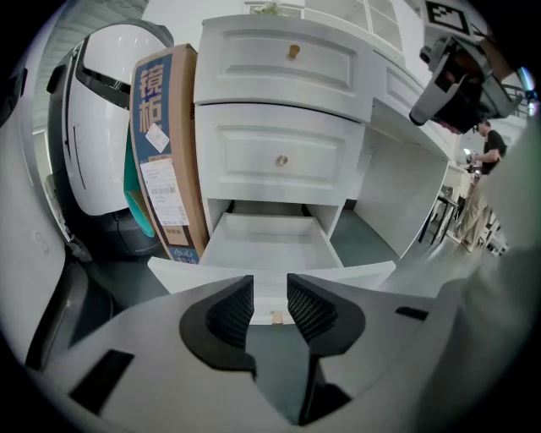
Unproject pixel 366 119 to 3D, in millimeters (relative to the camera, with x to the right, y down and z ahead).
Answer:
(215, -212, 205)

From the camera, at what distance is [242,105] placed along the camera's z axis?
0.204 metres

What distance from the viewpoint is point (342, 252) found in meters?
0.609

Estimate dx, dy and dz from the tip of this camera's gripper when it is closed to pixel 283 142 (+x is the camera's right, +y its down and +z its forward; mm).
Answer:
(20, -206, 138)

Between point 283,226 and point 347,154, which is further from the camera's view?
point 283,226

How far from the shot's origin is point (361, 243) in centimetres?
67.5

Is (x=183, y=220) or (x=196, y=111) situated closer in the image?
(x=196, y=111)

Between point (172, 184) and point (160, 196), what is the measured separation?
55mm

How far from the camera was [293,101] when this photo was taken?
7.68 inches

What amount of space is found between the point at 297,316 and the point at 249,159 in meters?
0.278

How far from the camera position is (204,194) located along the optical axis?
298 mm

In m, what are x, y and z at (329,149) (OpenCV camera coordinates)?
(0.134, -0.148, 0.256)

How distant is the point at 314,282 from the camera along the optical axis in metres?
0.083

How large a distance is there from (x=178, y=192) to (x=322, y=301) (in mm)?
344

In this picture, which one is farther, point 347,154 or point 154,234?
point 154,234

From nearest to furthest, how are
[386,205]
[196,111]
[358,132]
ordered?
[196,111] < [358,132] < [386,205]

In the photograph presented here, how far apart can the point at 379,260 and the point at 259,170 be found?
779 mm

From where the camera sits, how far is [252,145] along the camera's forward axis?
24.9cm

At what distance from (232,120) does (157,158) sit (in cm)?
19.1

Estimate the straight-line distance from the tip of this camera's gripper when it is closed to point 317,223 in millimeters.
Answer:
360

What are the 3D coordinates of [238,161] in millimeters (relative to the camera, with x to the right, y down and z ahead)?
(-69, -118, 265)

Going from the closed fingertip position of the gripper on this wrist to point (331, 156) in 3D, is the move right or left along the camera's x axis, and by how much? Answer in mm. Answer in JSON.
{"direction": "right", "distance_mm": 135}

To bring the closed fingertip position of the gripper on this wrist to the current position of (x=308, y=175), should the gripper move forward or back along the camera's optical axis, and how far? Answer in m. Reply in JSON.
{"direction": "forward", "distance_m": 0.178}

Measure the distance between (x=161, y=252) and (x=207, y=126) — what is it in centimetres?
49.5

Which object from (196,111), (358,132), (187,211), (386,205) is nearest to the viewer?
(196,111)

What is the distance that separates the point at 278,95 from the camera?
190 millimetres

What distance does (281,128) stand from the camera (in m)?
0.232
